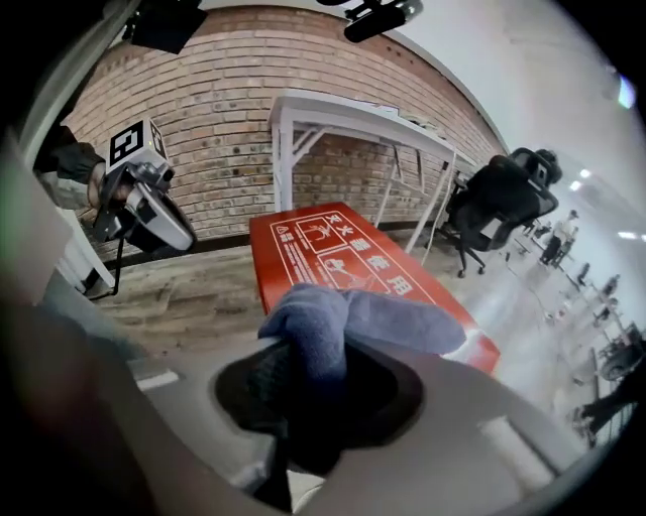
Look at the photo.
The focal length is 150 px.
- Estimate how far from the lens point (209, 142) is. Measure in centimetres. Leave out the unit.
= 55.8
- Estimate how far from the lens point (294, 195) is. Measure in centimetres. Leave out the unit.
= 92.1
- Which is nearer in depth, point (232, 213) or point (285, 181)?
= point (285, 181)
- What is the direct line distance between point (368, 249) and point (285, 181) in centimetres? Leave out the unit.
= 33.5
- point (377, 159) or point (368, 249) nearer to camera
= point (368, 249)
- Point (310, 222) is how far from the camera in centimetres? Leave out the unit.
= 24.3
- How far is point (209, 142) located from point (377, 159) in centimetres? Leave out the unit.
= 102.6
